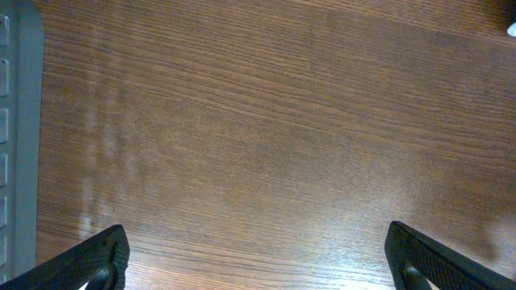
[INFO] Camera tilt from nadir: 9 deg
